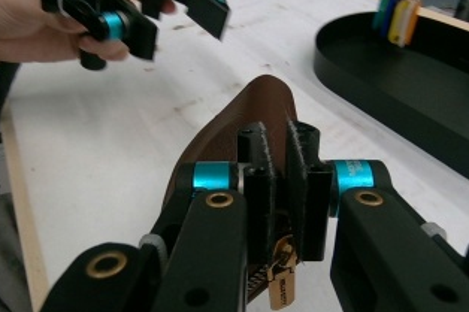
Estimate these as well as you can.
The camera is 0.187 m above the table.
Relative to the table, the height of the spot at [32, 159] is 0.000 m.
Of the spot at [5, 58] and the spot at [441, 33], the spot at [441, 33] is lower.
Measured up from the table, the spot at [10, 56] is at 0.064 m.
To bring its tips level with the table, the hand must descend 0.101 m.
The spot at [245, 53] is 0.000 m above the table.
